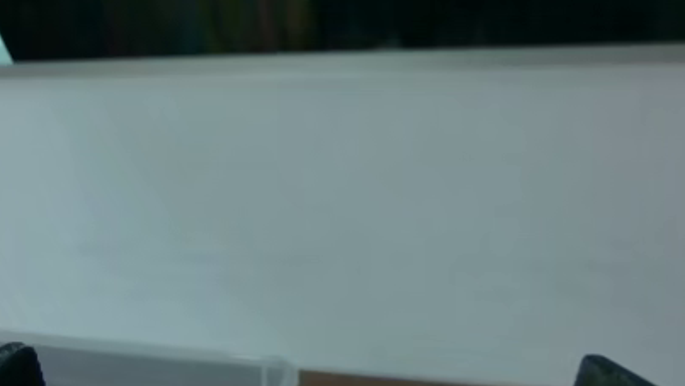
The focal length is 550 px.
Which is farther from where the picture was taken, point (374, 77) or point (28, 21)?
point (28, 21)

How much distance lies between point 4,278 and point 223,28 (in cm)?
45.4

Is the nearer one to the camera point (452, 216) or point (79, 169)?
point (452, 216)

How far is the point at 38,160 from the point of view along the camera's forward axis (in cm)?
65.3

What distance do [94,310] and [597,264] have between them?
594 millimetres

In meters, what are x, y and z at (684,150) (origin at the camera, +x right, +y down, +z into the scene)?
(0.318, -0.040, 0.539)

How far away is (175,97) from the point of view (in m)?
0.60

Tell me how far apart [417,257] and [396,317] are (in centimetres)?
7.5

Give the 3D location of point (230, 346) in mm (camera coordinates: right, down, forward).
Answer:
(-138, 187, 664)

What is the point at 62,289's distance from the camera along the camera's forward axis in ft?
2.27

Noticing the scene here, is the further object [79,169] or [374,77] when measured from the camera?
[79,169]

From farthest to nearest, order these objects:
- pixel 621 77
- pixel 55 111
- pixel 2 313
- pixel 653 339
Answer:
pixel 2 313 → pixel 55 111 → pixel 653 339 → pixel 621 77

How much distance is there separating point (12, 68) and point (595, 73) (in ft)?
2.10

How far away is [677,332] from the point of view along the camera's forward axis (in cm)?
58.4

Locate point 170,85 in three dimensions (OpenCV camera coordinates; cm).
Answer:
(-19.2, -11.9, 60.2)

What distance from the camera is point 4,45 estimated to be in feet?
2.05

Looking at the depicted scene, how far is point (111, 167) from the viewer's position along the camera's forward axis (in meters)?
0.64

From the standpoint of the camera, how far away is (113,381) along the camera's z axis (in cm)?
44.6

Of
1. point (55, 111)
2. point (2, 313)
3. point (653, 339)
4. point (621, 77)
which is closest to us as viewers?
point (621, 77)

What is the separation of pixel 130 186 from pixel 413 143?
1.095 feet

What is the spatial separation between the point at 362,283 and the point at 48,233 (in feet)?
1.32

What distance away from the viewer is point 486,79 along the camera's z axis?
548 mm

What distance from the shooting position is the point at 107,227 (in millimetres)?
657
